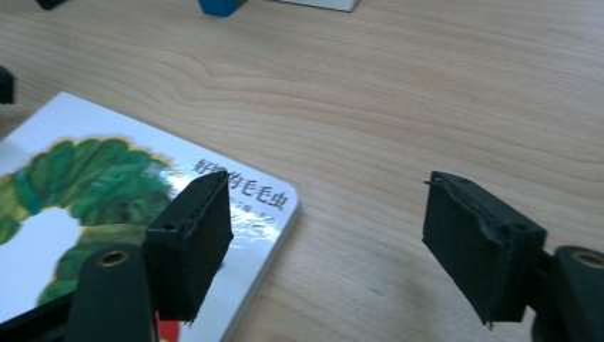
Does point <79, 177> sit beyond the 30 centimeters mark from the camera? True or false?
False.
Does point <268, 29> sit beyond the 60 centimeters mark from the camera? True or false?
False.
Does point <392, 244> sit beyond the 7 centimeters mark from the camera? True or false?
True.
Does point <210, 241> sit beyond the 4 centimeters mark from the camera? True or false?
True.
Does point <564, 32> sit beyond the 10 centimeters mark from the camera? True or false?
True.
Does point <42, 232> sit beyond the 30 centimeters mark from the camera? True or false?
False.
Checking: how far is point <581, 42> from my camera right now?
The camera is 18.0 centimeters from point <581, 42>.
